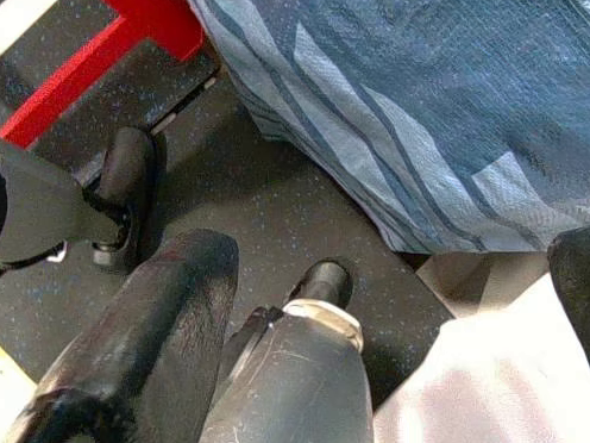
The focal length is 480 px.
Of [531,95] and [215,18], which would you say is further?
[215,18]

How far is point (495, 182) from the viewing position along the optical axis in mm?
263

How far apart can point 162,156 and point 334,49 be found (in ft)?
1.518

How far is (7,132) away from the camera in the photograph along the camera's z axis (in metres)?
0.573

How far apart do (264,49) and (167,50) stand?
0.364 metres

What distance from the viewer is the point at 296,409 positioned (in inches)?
6.04

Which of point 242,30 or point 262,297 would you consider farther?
point 262,297

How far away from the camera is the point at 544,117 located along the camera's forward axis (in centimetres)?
19.9

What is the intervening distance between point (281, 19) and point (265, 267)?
42.7 centimetres

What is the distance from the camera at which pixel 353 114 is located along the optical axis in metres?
0.327

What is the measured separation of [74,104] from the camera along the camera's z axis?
27.23 inches

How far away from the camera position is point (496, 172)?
0.254m

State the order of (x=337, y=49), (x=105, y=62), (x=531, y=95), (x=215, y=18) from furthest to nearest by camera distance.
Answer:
(x=105, y=62) → (x=215, y=18) → (x=337, y=49) → (x=531, y=95)

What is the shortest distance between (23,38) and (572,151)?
0.732 meters

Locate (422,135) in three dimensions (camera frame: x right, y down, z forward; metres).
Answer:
(0.075, -0.050, 0.277)

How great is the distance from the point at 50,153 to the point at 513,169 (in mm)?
644

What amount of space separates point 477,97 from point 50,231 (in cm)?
37.2

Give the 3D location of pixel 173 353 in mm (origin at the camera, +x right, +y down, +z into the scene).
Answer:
(-16, 18, 65)

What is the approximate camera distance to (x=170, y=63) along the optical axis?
67.5cm

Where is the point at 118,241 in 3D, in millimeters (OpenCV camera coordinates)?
(-228, 26, 641)

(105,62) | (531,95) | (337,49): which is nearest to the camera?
(531,95)

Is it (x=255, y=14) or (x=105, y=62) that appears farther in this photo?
(x=105, y=62)

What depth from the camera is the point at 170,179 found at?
0.685 m
